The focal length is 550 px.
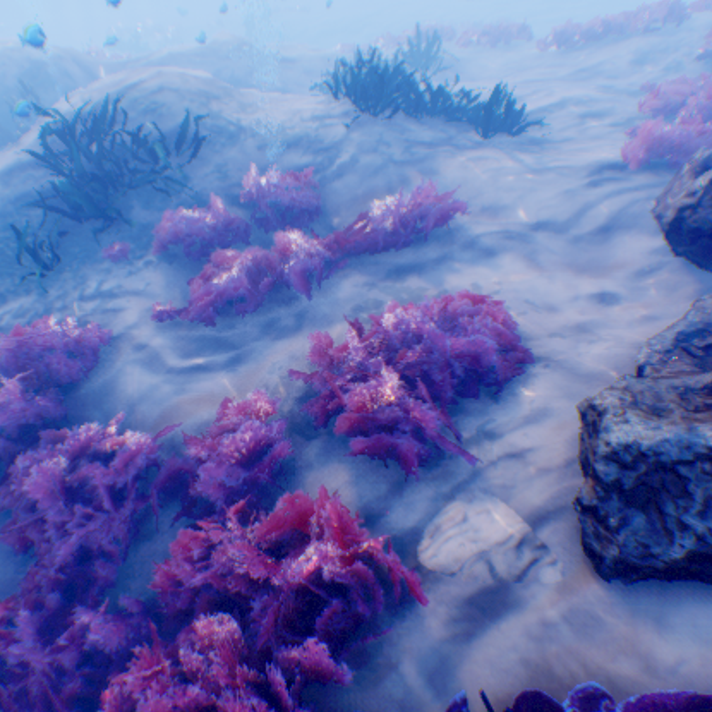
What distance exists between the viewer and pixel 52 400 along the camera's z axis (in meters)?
5.91

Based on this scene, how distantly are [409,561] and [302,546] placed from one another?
818 mm

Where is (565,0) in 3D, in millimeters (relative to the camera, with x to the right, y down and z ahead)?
(13436, -23503, 38944)

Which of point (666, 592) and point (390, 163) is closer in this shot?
point (666, 592)

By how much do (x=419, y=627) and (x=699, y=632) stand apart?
5.21 feet

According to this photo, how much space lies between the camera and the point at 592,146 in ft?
35.0

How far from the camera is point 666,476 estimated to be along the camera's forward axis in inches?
141

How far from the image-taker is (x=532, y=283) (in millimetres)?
7069

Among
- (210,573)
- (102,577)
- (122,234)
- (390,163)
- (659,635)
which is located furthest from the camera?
(390,163)

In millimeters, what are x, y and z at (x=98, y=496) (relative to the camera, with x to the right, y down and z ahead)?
(-2563, 1393, 5110)

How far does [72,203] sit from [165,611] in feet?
20.6

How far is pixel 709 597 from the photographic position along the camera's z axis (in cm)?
348

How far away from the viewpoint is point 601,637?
11.5 ft

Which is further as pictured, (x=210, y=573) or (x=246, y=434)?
(x=246, y=434)

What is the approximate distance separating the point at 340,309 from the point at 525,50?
1733 centimetres

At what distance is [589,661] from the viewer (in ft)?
11.2

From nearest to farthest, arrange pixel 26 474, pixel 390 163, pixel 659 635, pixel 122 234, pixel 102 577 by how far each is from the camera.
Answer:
pixel 659 635 < pixel 102 577 < pixel 26 474 < pixel 122 234 < pixel 390 163

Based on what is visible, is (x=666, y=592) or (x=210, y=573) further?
(x=210, y=573)

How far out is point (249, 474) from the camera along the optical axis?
205 inches

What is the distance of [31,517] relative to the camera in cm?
507

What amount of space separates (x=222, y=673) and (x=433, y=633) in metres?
1.46

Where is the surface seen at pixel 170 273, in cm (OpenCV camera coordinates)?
(-272, -119, 765)

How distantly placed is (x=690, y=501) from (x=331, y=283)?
4907mm
